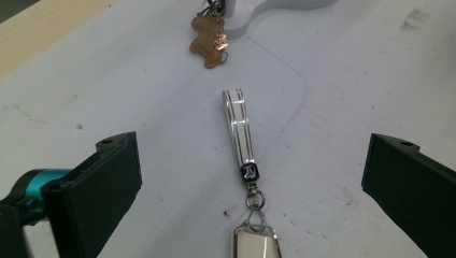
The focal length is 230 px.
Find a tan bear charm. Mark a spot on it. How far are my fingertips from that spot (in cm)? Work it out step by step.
Where the fingertips would meet: at (249, 142), depth ≈ 11.2 cm
Tan bear charm: at (210, 44), depth ≈ 24.7 cm
Forward = object depth - fingertip depth = 24.7 - 11.2 = 13.5 cm
Right of the fingertips ≈ -2.8 cm
Down from the fingertips ≈ -9.6 cm
Distance = √(forward² + right² + down²) = √(13.5² + (-2.8)² + (-9.6)²) = 16.8 cm
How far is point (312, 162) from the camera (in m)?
0.224
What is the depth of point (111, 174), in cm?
7.2
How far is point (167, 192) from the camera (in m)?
0.201
